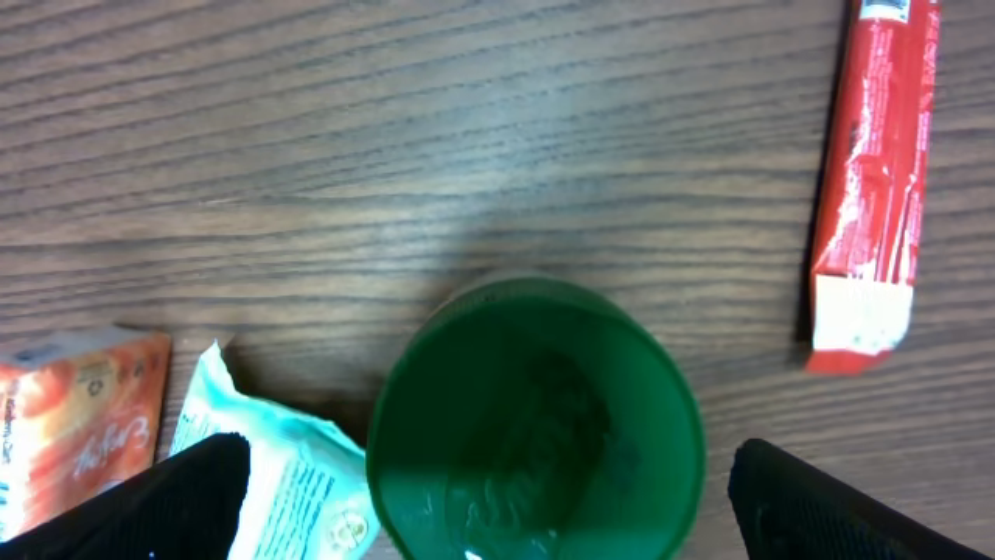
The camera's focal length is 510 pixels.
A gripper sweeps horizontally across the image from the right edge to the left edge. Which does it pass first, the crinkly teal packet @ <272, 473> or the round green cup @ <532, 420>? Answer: the round green cup
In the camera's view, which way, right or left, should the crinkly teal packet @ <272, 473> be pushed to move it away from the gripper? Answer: left
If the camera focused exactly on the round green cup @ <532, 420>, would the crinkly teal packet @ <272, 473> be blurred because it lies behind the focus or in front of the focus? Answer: behind the focus
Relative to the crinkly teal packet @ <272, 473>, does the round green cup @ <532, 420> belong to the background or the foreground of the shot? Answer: the foreground
